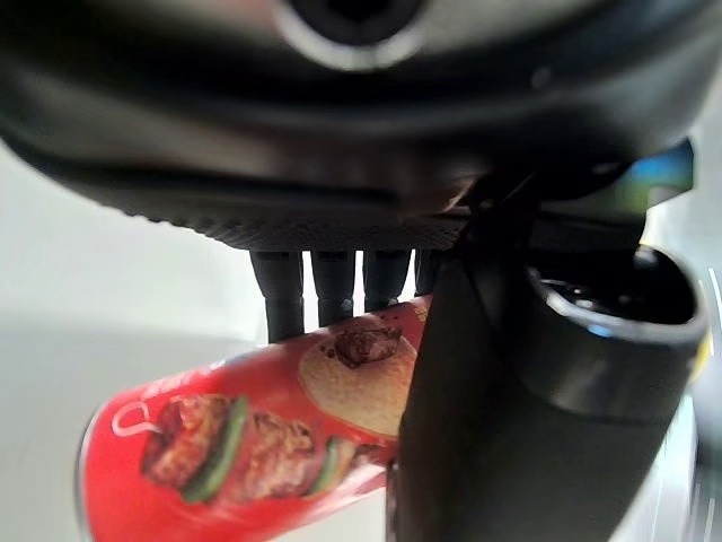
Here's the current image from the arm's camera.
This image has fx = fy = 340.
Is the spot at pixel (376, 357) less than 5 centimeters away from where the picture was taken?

no

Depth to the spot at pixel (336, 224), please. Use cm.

It's roughly 7.1 centimeters from the lens.

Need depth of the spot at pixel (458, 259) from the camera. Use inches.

Close to 2.6 inches.

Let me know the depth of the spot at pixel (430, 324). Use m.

0.076 meters.

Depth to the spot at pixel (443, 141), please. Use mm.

Depth: 49 millimeters.

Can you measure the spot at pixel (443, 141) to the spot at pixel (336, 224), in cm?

Close to 3.0 centimeters.

